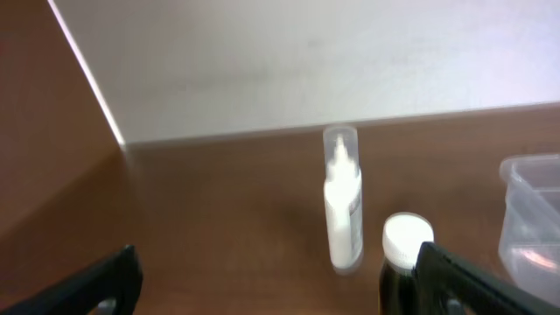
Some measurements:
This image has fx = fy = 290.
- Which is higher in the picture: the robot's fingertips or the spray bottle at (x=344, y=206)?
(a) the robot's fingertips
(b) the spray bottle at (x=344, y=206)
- b
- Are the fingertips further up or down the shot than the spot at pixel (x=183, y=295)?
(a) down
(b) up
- b
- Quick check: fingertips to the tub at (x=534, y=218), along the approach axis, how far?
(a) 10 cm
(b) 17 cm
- a
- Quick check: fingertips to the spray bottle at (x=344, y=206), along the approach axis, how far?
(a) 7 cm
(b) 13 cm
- b
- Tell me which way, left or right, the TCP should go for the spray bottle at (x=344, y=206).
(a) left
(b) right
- b
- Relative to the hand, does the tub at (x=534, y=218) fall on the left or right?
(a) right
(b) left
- a
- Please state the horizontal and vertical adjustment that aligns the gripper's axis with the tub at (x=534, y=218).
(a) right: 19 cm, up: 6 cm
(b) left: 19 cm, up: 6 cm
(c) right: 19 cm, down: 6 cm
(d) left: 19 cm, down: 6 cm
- c
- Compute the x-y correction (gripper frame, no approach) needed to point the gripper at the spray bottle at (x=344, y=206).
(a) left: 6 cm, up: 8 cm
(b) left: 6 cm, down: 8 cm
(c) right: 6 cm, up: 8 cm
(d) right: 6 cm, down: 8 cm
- d
